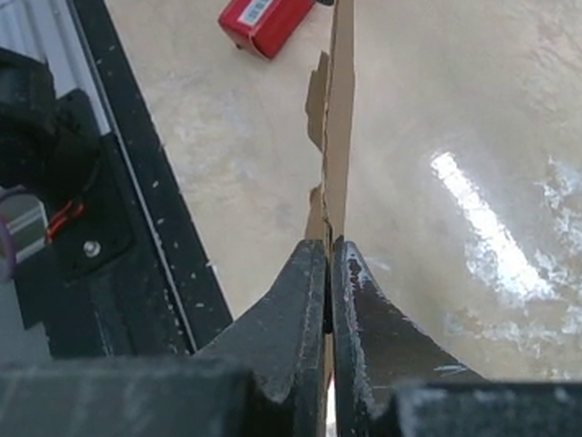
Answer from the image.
I need to know which of point (537, 191) and point (294, 155) is farther from the camera.
Options: point (537, 191) | point (294, 155)
point (294, 155)
Quick one: depth of point (141, 188)?
Options: 39.9 cm | 58.6 cm | 18.5 cm | 27.2 cm
58.6 cm
So how far away from us is point (546, 150) in this picture?
Options: 27.0 cm | 46.4 cm
46.4 cm
Report the point-to-point distance between point (294, 155) and point (79, 85).
Options: 41.0 cm | 26.3 cm | 63.9 cm | 16.9 cm
26.3 cm
Tell me the distance between point (447, 79) and point (287, 108).
Options: 14.1 cm | 27.4 cm
14.1 cm
Determine the distance from point (546, 150) to point (141, 188).
Options: 16.7 cm | 34.8 cm
34.8 cm
What distance is point (287, 108) from the camera at?
Options: 82.4 cm | 56.3 cm
56.3 cm
